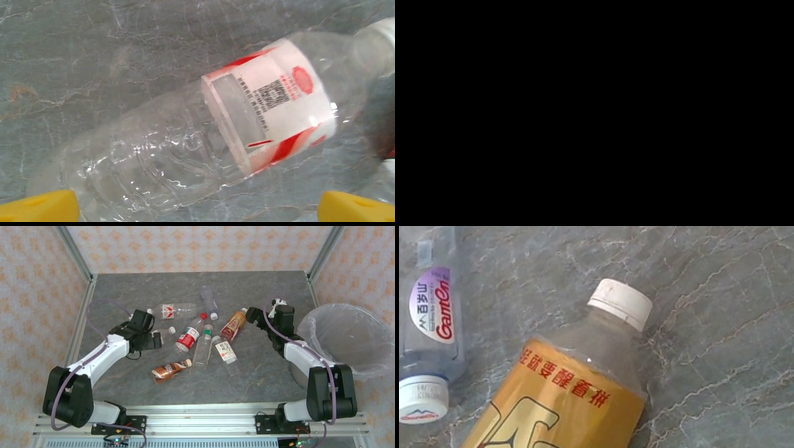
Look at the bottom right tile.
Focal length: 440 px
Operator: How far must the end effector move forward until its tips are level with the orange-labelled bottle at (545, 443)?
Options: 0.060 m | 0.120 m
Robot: 0.060 m
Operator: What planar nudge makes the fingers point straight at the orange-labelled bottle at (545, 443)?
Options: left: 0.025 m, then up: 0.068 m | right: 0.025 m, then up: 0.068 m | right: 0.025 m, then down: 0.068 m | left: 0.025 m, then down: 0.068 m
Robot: left: 0.025 m, then down: 0.068 m
